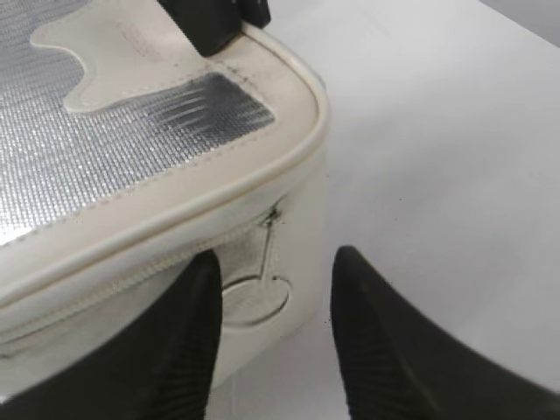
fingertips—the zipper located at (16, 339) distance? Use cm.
6.6 cm
